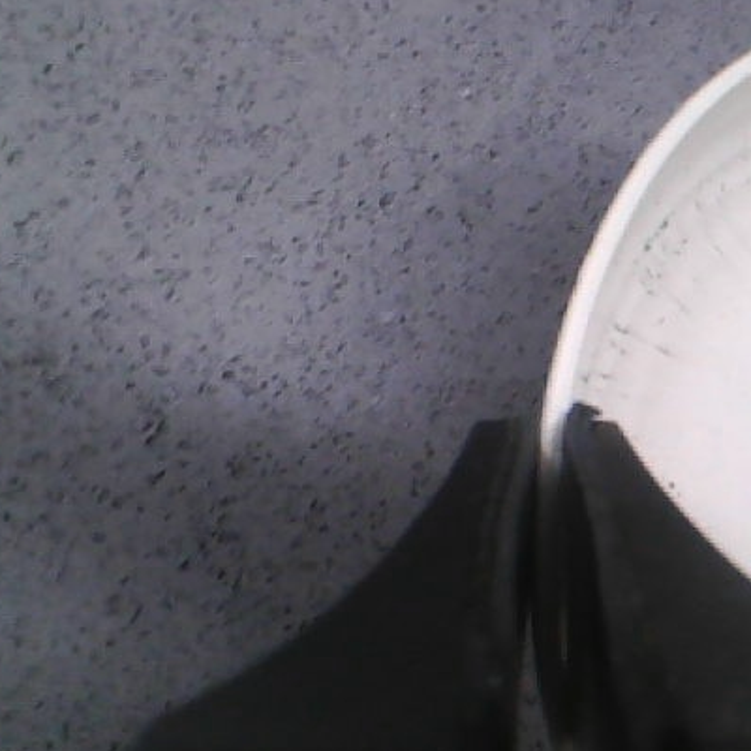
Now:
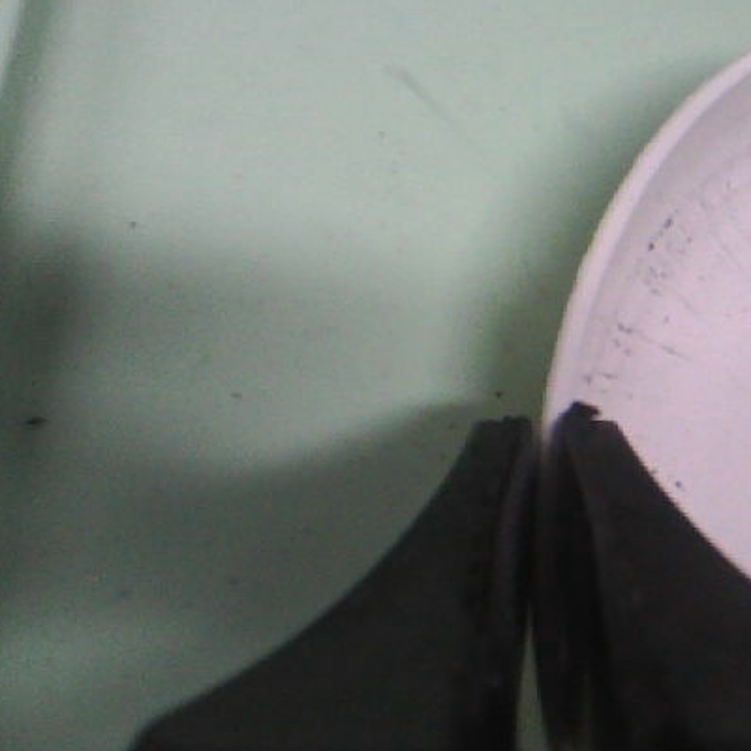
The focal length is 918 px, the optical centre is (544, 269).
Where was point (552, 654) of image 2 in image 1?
on the gripper
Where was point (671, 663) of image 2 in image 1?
on the gripper
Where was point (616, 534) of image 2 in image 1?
on the gripper
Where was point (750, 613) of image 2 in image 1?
on the gripper
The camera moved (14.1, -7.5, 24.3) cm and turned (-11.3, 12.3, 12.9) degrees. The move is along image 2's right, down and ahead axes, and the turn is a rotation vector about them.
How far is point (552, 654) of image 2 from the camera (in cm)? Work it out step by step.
Match in image 1: it moves with the camera, so can't triangulate
Depth by eye: about 10.8 cm
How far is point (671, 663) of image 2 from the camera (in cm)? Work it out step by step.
Match in image 1: it moves with the camera, so can't triangulate
Depth by eye: about 6.5 cm
